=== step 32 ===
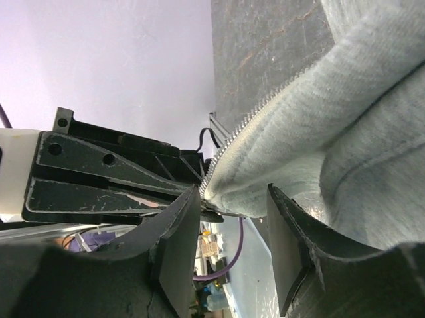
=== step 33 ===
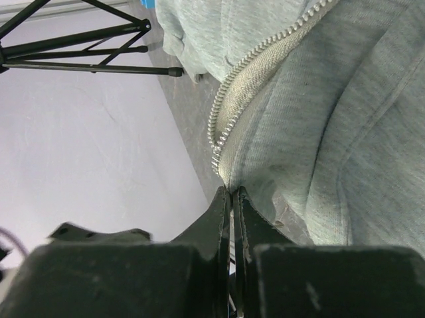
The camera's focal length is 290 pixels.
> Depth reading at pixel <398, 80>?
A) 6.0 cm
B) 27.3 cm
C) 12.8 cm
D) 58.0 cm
C
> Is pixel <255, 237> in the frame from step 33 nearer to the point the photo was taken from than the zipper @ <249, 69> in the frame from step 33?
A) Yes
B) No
A
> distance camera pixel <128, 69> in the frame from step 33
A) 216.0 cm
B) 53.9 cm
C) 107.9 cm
B
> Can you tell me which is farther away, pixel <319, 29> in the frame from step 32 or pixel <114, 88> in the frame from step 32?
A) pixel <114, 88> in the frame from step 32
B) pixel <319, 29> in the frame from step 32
A
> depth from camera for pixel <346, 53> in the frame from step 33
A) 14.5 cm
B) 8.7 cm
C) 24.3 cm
A
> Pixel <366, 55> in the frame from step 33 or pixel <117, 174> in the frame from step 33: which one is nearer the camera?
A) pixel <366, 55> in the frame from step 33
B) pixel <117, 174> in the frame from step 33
A
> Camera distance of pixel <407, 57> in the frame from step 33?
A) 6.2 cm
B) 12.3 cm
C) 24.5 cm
B
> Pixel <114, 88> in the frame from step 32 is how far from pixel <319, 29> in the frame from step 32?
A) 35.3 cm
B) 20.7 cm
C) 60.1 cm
C
